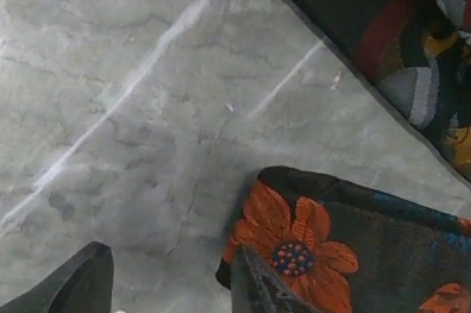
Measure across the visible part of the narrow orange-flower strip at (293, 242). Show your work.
Actual size ≈ 3.3 cm
Edge pixels: (243, 216), (350, 273)
Size in the image = √((350 - 243)² + (273 - 216)²) = 121 px
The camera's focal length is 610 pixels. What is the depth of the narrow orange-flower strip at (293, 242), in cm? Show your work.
Distance = focal length × actual size / size in the image = 610 × 3.3 / 121 = 16.6 cm
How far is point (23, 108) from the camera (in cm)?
14.7
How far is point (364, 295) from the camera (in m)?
0.165
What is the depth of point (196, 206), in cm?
16.7
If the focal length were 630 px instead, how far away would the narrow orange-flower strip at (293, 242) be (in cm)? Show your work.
Distance = focal length × actual size / size in the image = 630 × 3.3 / 121 = 17.2 cm
